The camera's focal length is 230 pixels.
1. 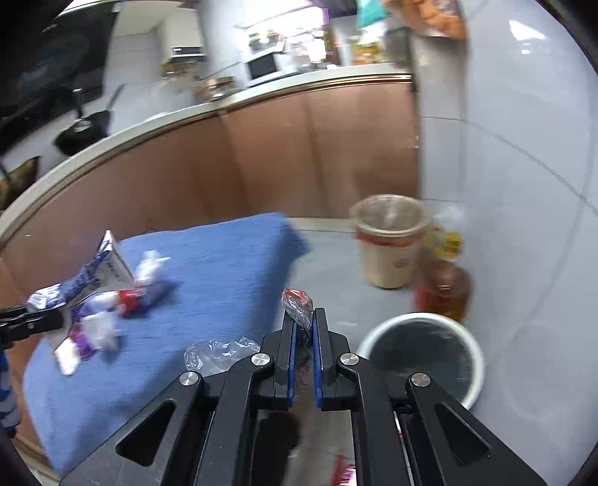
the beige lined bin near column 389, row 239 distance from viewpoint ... 672 mm
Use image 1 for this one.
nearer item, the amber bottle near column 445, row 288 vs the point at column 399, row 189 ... The amber bottle near column 445, row 288
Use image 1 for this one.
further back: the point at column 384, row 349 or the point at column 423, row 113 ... The point at column 423, row 113
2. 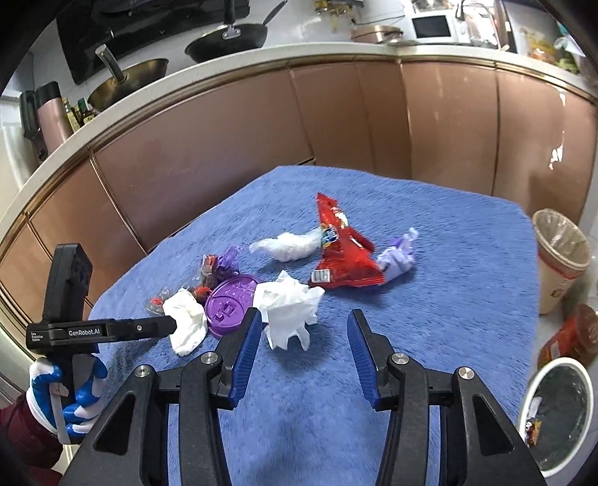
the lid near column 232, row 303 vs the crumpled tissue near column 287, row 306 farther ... The lid
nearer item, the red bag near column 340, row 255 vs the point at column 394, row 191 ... The red bag near column 340, row 255
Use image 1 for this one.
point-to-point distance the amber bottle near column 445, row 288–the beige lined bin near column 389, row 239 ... 234 mm
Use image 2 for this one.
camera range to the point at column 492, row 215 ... 244 mm
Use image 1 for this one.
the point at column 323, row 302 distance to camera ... 864 mm
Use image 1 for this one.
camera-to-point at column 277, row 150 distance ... 1020 mm
